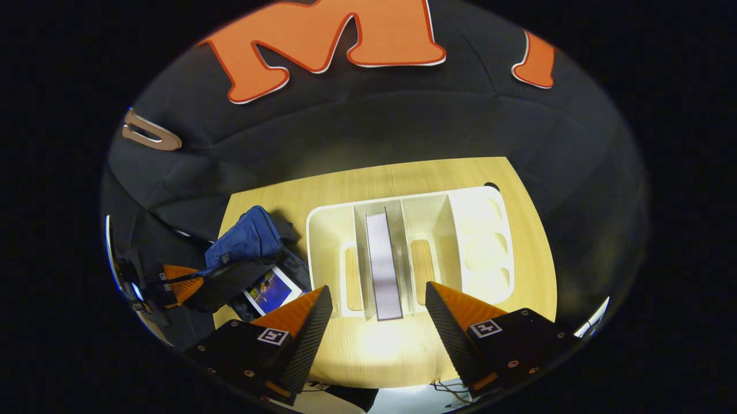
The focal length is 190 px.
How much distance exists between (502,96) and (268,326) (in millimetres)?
532

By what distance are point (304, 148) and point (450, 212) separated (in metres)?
0.366

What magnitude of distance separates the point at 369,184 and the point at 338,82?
366 mm

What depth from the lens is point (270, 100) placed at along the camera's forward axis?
0.237 m

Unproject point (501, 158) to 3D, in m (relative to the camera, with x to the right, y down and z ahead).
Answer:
(0.477, -0.220, 0.524)

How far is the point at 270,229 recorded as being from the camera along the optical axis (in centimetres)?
42.4

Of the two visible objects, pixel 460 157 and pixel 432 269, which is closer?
pixel 432 269

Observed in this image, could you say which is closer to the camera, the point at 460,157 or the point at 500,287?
the point at 500,287

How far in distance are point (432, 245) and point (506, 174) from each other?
0.402 metres

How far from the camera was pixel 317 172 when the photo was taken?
0.545m

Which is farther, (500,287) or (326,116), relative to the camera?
(326,116)

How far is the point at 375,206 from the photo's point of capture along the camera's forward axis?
1.069 feet

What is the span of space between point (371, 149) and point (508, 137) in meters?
0.417

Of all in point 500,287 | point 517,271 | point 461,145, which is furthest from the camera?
point 461,145

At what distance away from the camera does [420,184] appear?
53.8cm

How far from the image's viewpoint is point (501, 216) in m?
0.257

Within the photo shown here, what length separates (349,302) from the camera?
385 millimetres

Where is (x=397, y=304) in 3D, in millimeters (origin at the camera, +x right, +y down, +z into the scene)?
(30, 117, 181)

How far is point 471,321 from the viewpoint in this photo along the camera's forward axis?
0.073 metres

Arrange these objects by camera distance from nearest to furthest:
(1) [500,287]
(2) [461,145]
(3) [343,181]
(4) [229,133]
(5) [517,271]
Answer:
(1) [500,287] → (4) [229,133] → (5) [517,271] → (2) [461,145] → (3) [343,181]

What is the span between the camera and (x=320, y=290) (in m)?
0.134

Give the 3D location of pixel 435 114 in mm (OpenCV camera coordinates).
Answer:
(141, -236, 329)

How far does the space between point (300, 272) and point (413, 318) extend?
11.69 inches
